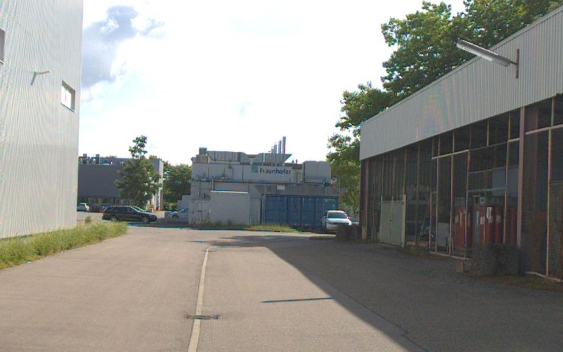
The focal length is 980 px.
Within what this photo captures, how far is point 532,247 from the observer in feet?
76.8

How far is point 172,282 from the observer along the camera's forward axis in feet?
68.1

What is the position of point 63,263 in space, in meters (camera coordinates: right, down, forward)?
(-5.42, 2.07, 24.24)

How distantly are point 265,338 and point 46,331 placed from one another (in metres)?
2.64

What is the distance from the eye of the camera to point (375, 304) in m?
16.2

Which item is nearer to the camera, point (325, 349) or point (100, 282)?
point (325, 349)

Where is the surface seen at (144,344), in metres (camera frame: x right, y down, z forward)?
(-1.56, 1.83, 11.10)

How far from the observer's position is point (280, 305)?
1612 centimetres

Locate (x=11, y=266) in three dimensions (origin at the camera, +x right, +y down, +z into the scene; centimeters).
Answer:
(-592, 190, 2138)

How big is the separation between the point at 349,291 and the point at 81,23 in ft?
112

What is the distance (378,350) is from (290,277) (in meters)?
11.7

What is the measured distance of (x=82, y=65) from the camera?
163ft

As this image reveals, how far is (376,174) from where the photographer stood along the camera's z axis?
47.5 meters

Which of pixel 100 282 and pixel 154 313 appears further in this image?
pixel 100 282

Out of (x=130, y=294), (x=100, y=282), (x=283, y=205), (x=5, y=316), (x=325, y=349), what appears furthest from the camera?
(x=283, y=205)

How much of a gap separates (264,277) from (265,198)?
55.8m

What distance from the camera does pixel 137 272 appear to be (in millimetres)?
22769

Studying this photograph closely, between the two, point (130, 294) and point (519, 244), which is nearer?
point (130, 294)

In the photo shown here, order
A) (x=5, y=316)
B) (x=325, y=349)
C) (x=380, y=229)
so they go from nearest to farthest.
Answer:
(x=325, y=349) < (x=5, y=316) < (x=380, y=229)

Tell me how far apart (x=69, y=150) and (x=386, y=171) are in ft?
52.2

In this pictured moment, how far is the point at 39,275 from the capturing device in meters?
19.9

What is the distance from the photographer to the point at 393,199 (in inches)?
1670

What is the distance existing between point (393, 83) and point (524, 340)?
144 feet
